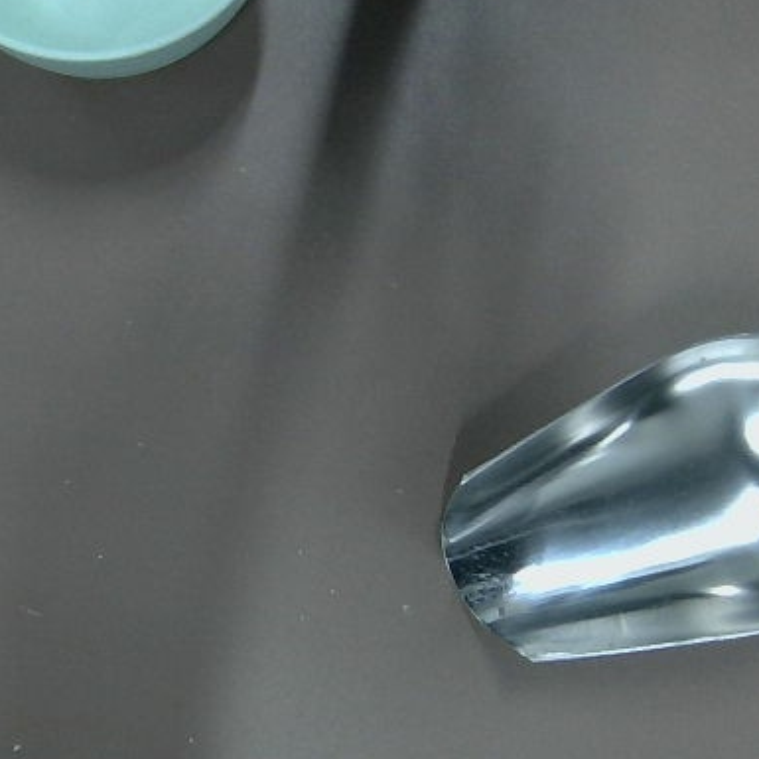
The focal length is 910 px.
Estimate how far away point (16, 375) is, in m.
0.346
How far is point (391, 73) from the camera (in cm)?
35.1
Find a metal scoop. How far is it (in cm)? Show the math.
Position in the image: (671, 501)
Endpoints: (644, 368), (685, 645)
Span in pixels = √((685 - 644)² + (645 - 368)²) = 280 px
Actual span ≈ 9.8 cm
Distance = focal length × actual span / span in pixels = 910 × 9.8 / 280 = 31.9 cm
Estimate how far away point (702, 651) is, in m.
0.332
